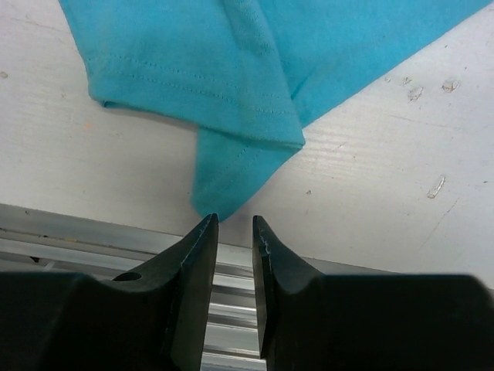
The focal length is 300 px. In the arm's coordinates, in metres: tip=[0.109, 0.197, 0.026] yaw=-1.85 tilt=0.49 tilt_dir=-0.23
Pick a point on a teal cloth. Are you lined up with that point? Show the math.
Teal cloth: pixel (249, 69)
Spot straight below the gripper: (236, 211)
Gap right in the picture ≈ 0.007 m
Gap up in the picture ≈ 0.071 m
Picture right, in the arm's axes = (cos(yaw), sin(yaw)) = (cos(-1.85), sin(-1.85)) = (-0.276, -0.961)
Picture up, in the arm's axes = (-sin(yaw), cos(yaw)) = (0.961, -0.276)
Move = gap right * picture right + gap up * picture up = 0.007 * (-0.276, -0.961) + 0.071 * (0.961, -0.276) = (0.066, -0.026) m
Target = tip + move = (0.109, 0.197) + (0.066, -0.026) = (0.175, 0.171) m
Distance to move = sqrt(0.066^2 + (-0.026)^2) = 0.071 m
Lined up (within 0.02 m)? 0.071 >= 0.02, so no
